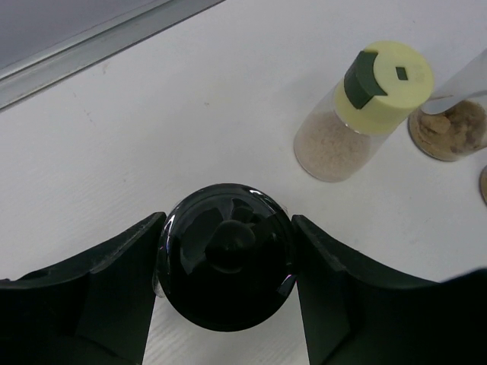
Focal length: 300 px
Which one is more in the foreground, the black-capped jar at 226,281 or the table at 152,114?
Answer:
The black-capped jar
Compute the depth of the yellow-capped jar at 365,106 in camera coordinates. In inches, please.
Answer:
6.6 in
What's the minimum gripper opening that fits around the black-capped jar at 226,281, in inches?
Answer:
2.2 in
